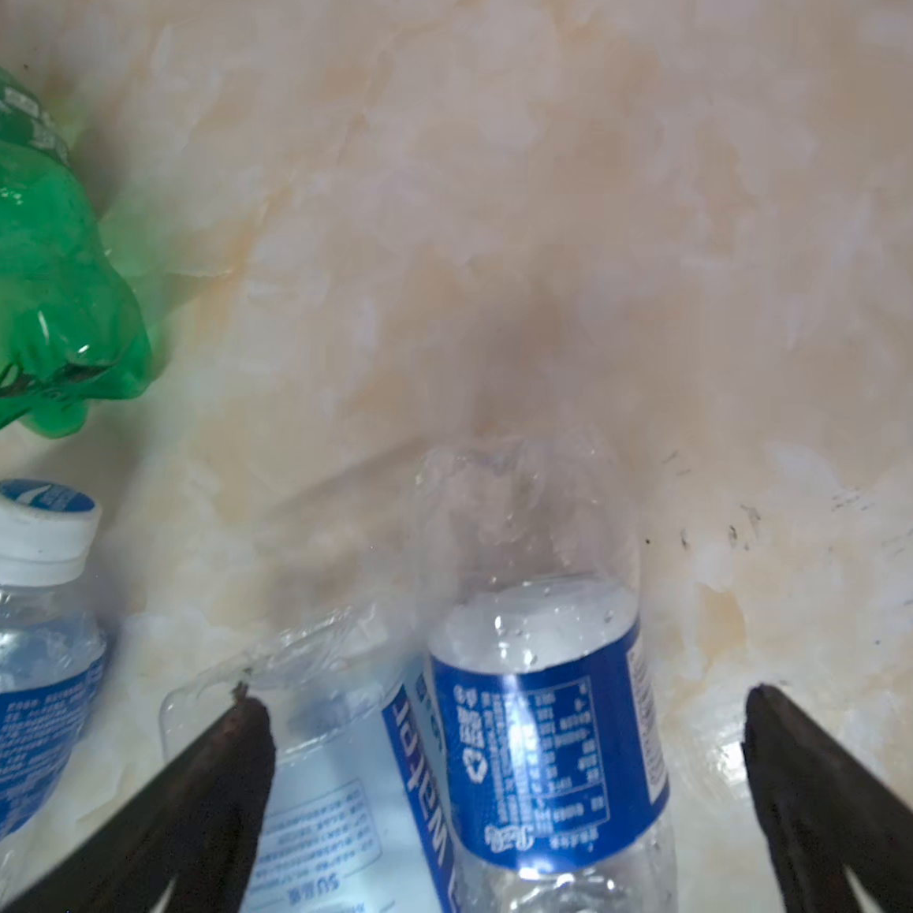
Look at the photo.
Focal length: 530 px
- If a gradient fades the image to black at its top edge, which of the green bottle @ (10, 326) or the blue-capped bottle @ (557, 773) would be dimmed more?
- the green bottle
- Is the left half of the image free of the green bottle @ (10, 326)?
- no
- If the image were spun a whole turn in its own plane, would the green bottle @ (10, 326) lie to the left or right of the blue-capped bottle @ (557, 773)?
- left
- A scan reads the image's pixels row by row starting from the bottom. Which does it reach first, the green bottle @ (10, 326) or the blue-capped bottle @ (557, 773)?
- the blue-capped bottle
